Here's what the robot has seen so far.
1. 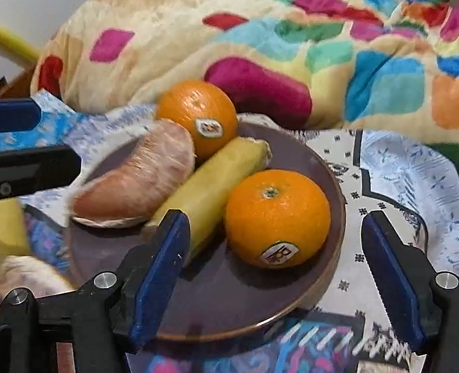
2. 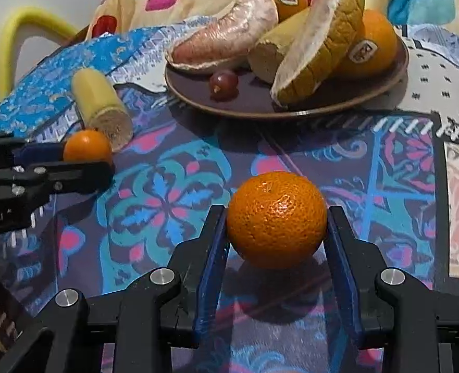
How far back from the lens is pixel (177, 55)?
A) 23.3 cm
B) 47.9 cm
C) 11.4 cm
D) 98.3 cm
A

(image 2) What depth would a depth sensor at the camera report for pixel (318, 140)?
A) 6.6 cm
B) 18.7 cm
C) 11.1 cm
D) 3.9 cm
B

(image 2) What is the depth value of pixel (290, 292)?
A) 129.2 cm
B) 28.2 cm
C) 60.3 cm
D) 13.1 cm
D

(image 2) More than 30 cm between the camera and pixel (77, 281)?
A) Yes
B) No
B

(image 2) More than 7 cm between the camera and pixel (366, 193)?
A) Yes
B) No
A

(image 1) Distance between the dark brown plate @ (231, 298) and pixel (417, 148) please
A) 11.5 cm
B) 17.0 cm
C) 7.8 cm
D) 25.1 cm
D

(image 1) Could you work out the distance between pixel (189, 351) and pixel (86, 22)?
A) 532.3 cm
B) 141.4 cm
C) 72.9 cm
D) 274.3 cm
C

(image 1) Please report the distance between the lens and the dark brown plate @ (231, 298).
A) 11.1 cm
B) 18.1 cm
B

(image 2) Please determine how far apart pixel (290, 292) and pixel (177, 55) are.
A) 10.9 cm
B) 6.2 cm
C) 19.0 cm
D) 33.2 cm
C

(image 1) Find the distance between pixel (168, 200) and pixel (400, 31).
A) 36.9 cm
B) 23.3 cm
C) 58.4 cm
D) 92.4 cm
C

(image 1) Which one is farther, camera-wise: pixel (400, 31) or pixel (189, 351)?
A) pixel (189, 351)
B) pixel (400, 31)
B

